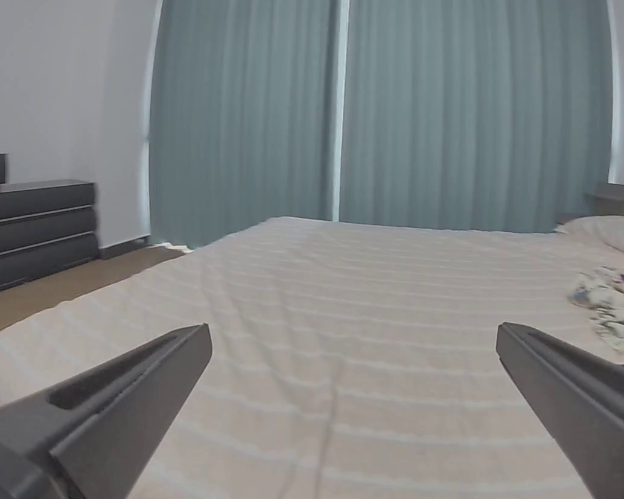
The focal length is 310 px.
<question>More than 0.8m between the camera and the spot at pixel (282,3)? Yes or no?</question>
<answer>yes</answer>
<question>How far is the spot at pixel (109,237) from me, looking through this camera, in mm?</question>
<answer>2115mm</answer>
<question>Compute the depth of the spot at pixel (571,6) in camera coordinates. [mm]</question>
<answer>1118mm</answer>
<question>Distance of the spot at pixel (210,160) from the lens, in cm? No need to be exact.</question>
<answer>210cm</answer>
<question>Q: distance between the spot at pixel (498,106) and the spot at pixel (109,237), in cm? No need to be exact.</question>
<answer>273cm</answer>
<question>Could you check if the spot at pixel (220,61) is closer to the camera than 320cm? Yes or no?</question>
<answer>yes</answer>
